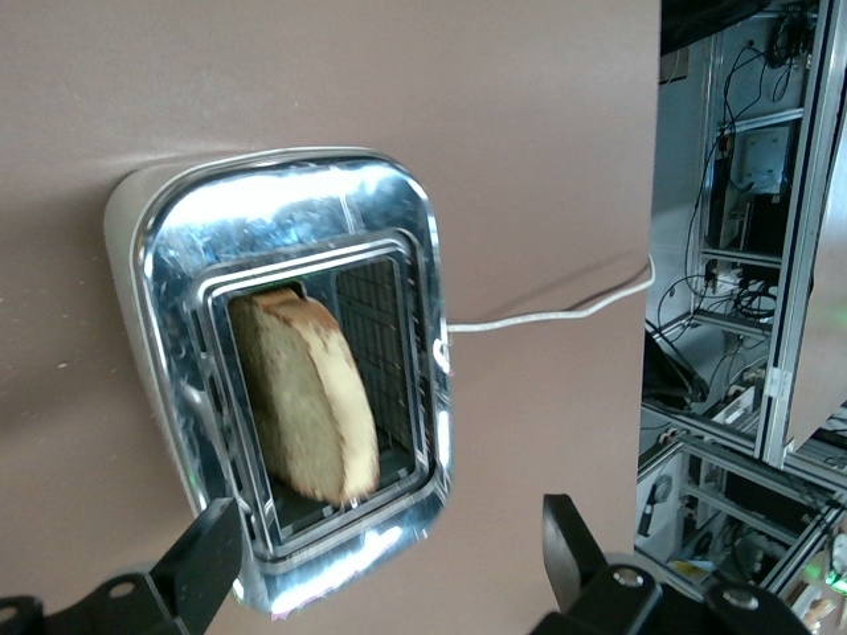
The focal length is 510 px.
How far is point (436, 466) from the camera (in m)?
0.324
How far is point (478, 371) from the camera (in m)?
0.581
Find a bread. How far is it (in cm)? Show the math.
Location: (306, 396)
Edges: (282, 289), (334, 505)
Span in the image = √((334 - 282)² + (505 - 289)²) = 222 px
Real span ≈ 10.5 cm
Depth = focal length × real span / span in the image = 510 × 10.5 / 222 = 24.1 cm
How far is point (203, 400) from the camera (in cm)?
22.9
